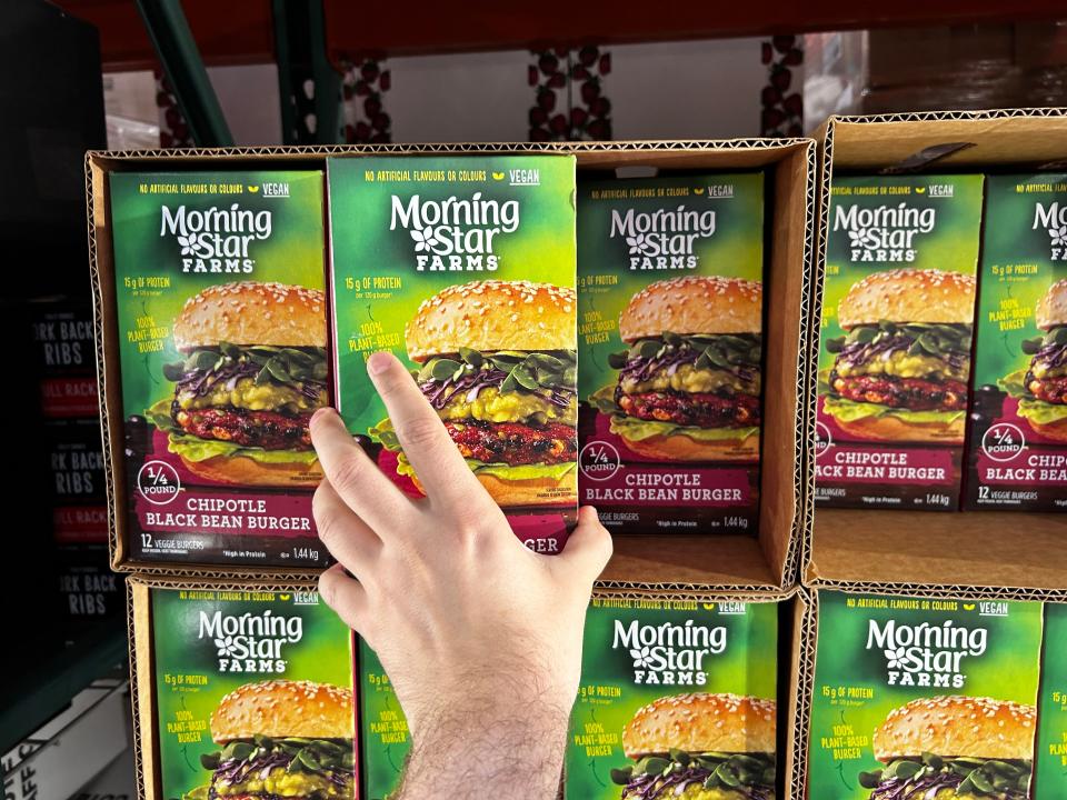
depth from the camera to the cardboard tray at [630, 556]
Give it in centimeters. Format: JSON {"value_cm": 62.8}
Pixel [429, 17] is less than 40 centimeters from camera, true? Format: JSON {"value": false}
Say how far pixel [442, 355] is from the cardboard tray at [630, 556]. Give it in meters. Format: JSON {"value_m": 0.178}
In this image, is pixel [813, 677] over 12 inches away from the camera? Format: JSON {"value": true}
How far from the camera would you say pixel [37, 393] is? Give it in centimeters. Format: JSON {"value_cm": 72.5}
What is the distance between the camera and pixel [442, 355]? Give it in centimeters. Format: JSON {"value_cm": 56.3}
